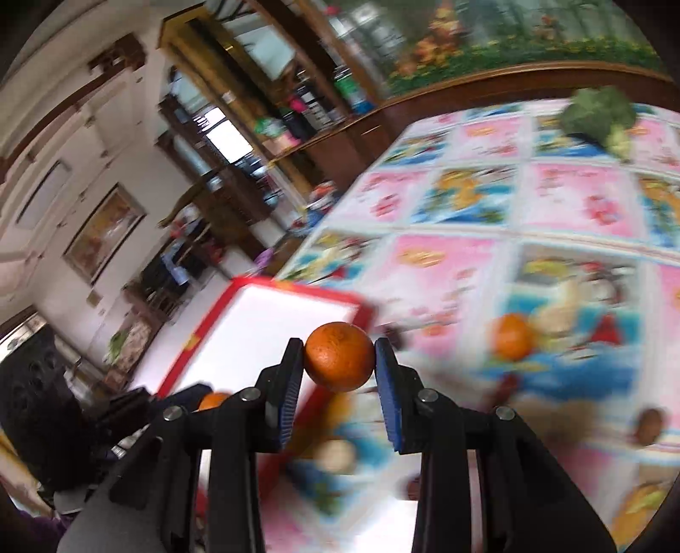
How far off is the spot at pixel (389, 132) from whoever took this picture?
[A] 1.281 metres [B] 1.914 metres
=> A
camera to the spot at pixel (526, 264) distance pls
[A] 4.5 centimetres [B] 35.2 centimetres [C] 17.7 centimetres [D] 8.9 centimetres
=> C
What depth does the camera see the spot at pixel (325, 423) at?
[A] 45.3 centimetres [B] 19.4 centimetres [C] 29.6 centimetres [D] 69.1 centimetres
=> B
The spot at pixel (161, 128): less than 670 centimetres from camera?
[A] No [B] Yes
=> B
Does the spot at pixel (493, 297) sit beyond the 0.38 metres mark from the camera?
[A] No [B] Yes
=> A
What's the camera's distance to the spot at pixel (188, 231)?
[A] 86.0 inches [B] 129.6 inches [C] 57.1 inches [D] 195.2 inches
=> B
